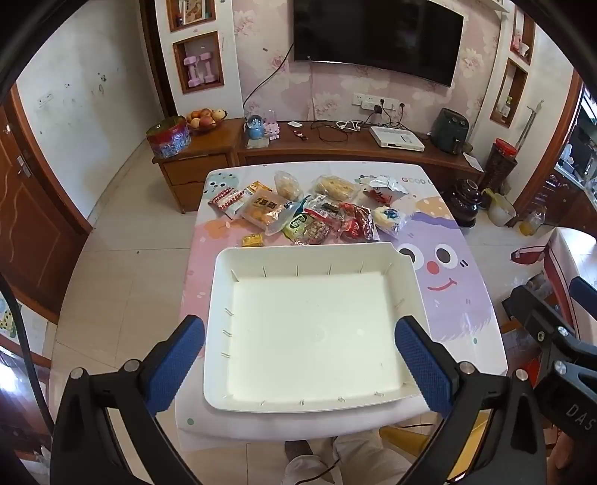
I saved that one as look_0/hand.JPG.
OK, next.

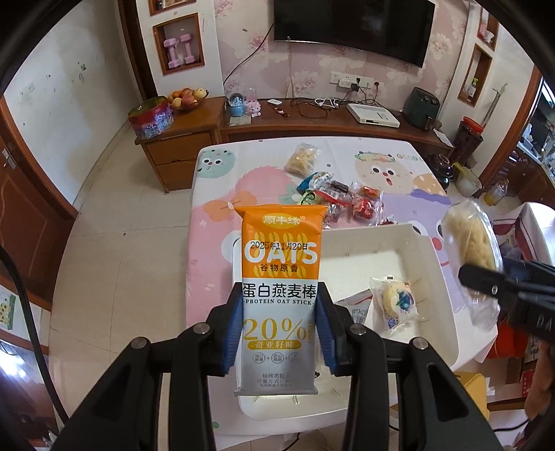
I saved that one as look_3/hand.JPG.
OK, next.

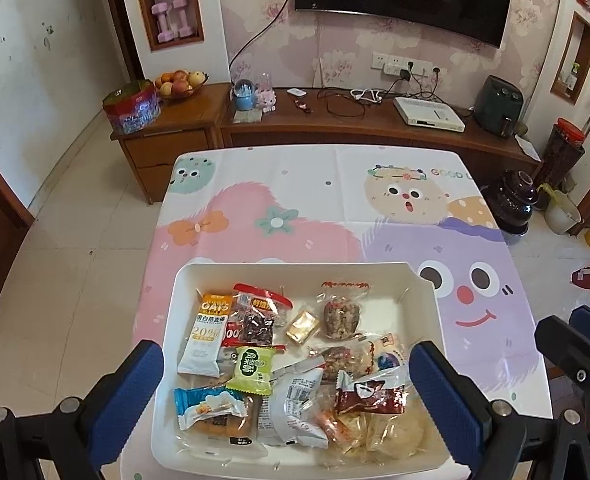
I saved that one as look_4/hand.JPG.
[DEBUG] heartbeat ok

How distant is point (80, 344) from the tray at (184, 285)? 42.4in
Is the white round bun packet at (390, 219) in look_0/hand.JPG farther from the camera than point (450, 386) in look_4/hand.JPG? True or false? true
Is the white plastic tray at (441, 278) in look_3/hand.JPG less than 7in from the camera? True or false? false
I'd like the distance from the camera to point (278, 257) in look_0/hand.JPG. 14.9in
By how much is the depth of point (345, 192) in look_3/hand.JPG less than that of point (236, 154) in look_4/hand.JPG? 7.9in
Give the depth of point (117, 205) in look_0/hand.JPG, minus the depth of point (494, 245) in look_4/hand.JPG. 42.3in
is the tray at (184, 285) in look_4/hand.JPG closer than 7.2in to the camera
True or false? false
